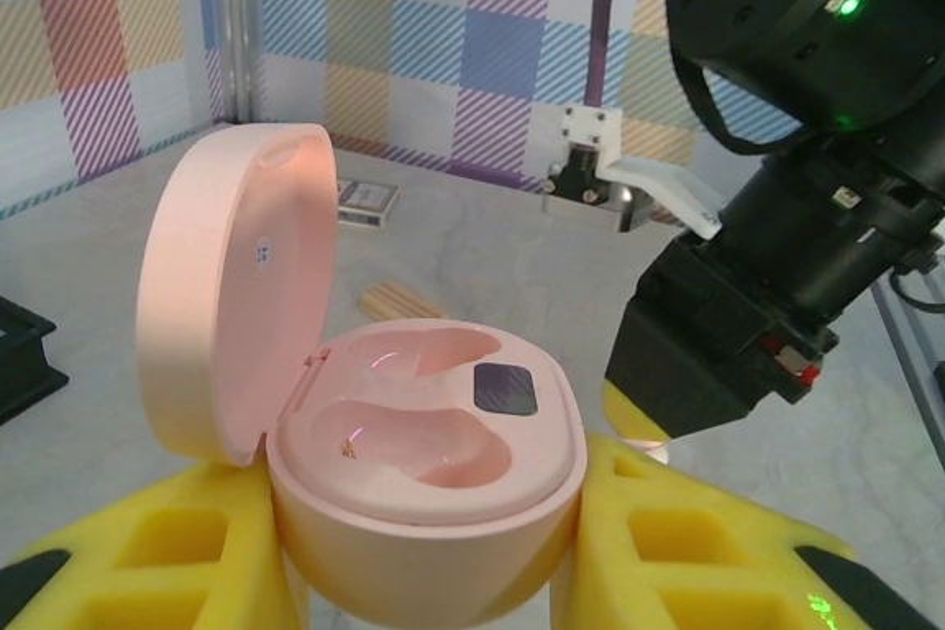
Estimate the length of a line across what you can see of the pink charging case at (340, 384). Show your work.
Physical size ≈ 5.7 cm
Opposite edges: (159, 203), (541, 584)
Size in pixels = √((541 − 159)² + (584 − 203)²) = 540 px
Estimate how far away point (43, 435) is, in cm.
34.6
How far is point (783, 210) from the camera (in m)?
0.23
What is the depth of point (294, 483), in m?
0.07
